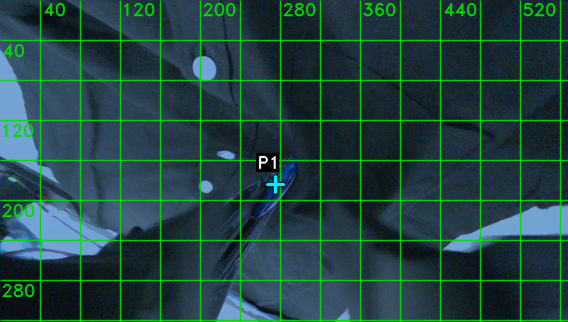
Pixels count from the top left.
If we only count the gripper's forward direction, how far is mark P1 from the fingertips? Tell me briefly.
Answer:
15 mm more.
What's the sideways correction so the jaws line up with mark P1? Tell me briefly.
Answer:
For mark P1: 2 mm to the left.
